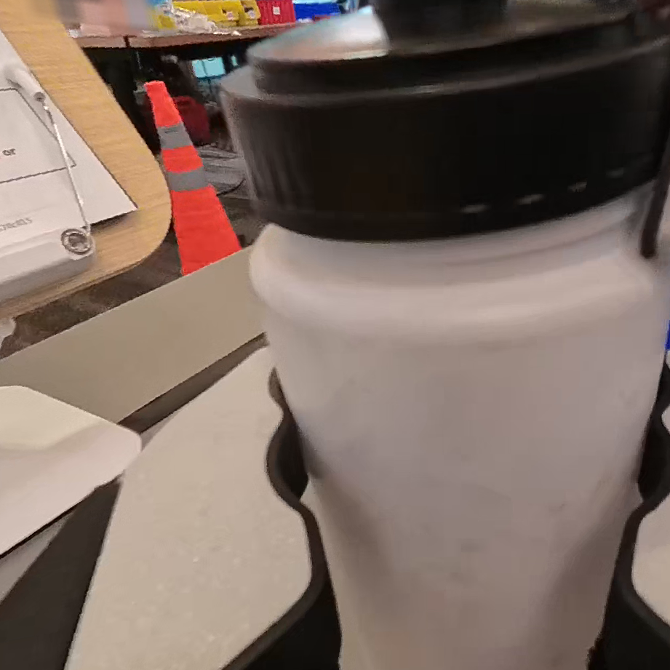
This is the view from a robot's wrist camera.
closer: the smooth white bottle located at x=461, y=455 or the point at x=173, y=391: the smooth white bottle located at x=461, y=455
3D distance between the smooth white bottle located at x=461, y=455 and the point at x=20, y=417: 40.5 cm
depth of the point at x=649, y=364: 8.3 cm
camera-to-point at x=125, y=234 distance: 33.7 cm
